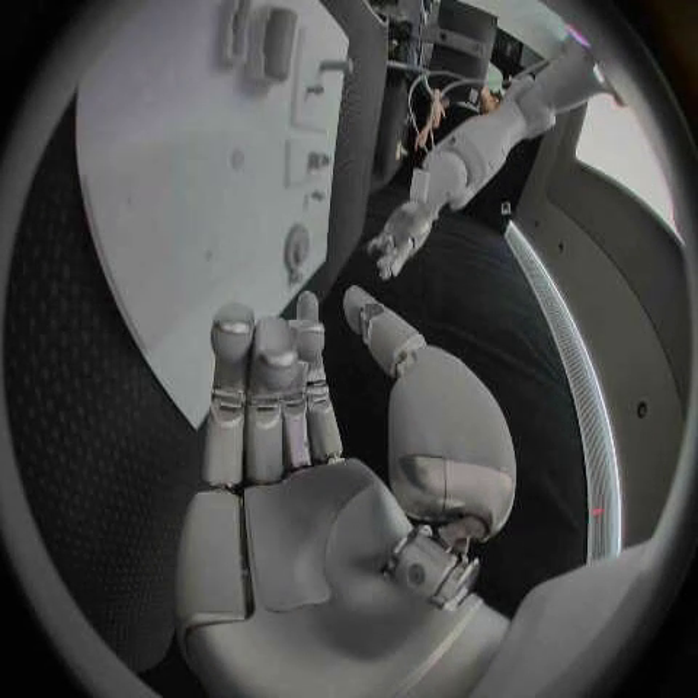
> in the picture how much farther away the point at [477, 335] is than the point at [256, 188]
A rough figure will do. Reply in plain English.
Roughly 86 cm farther from the camera.
> How far does the point at [256, 188] sit from the point at [210, 201]? A rough figure will do. Reply in plain English.
I get 7 cm.
> distance from camera to the point at [418, 309]? A rough figure will do. Reply in plain English.
Its depth is about 110 cm.
> Which is the far one, the point at [210, 201] or the point at [404, 304]? Reply in plain English.
The point at [404, 304] is more distant.
> How far is the point at [418, 309] located from the point at [322, 214]? A rough figure will do. Reply in plain English.
Somewhere around 88 cm.
